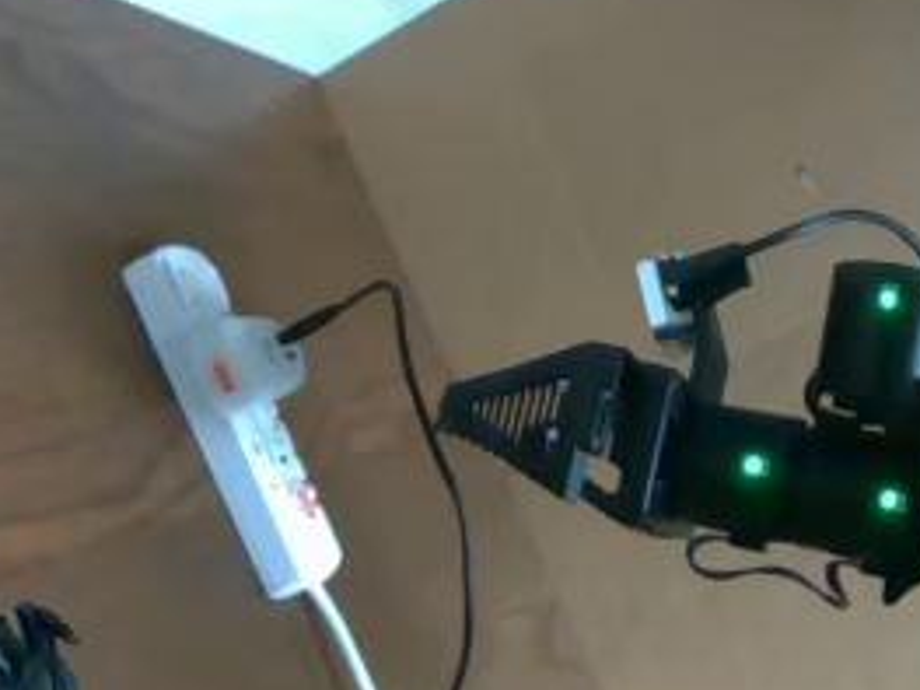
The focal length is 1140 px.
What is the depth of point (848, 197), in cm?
95.6
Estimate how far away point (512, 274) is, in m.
1.040
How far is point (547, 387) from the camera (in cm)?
49.5
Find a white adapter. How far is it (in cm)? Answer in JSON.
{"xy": [232, 369], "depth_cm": 61.0}
